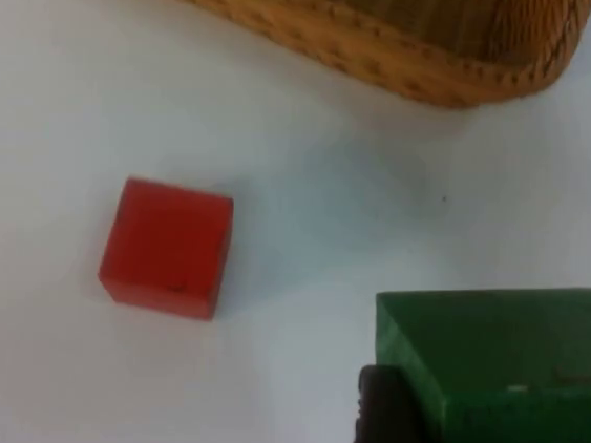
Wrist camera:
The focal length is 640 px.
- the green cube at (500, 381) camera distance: 95 millimetres
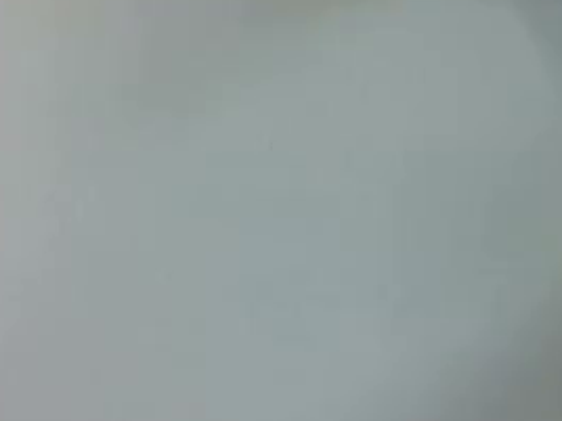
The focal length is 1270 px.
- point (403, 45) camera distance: 372 millimetres
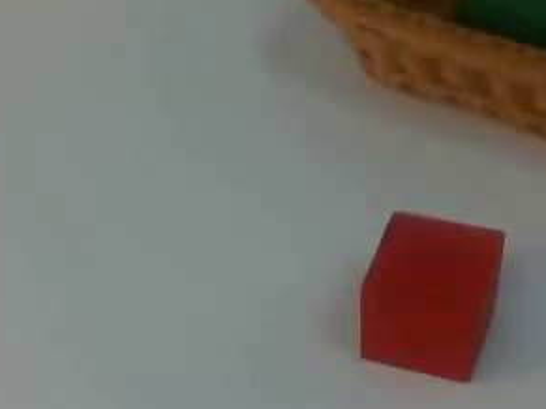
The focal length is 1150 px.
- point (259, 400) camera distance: 494 millimetres
